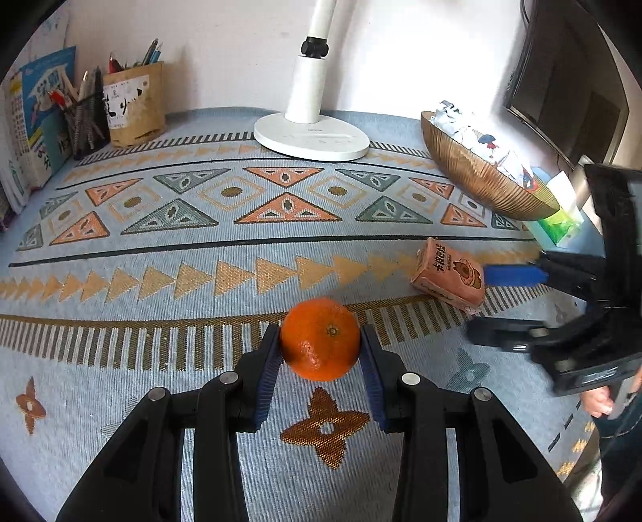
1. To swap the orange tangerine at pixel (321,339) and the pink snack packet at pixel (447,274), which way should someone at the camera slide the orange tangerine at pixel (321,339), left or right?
Right
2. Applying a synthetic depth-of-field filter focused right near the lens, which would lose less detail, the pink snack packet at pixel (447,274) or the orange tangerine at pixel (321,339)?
The orange tangerine
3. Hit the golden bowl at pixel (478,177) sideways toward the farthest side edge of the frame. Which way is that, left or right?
Left
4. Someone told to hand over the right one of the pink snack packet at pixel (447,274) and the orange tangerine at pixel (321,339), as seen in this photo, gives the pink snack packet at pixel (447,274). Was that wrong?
No
